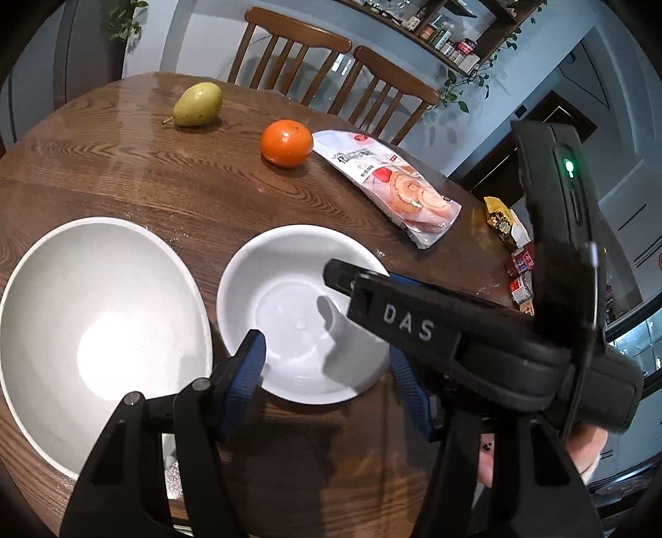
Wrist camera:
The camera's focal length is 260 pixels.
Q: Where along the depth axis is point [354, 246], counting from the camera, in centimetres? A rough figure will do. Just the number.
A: 17
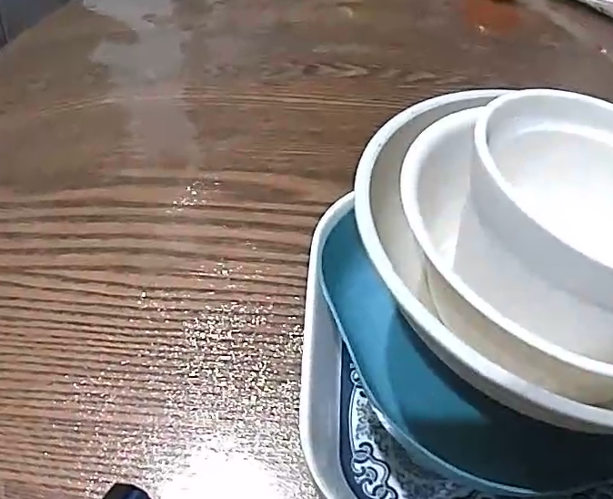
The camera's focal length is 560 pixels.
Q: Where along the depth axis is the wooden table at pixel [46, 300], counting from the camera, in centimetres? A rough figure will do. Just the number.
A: 22
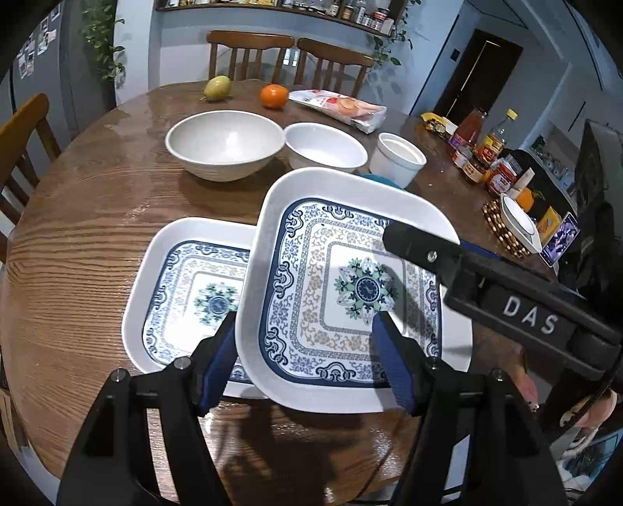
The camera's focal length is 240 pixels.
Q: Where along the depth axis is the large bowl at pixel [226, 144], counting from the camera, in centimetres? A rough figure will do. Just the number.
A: 28
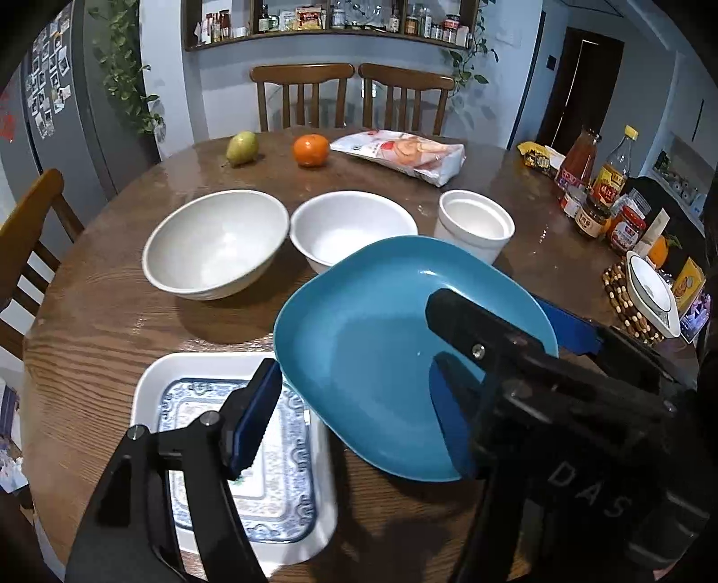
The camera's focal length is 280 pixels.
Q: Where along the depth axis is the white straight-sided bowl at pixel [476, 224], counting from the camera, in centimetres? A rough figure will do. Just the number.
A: 29
